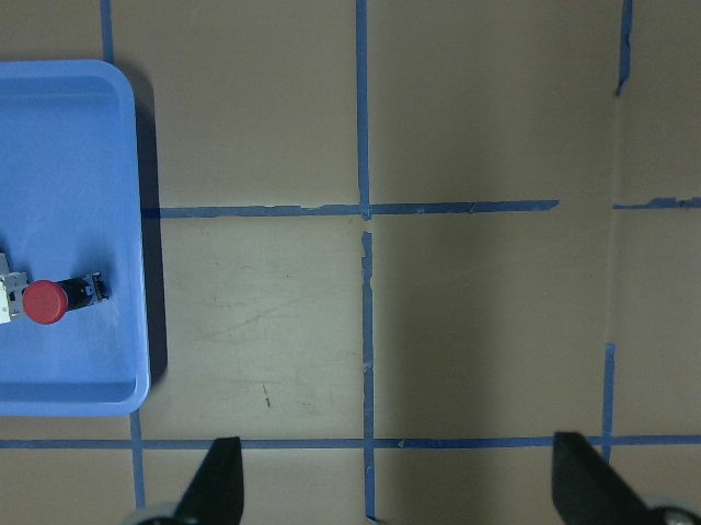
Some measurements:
**In which lateral direction, left or right, does the button located at <60, 298> sit relative to the gripper? Tell me briefly.**
Should be left.

**What's the along-axis gap between the gripper tips and the button located at <60, 298>? Tell me briefly.**
About 27.3 cm, forward only.

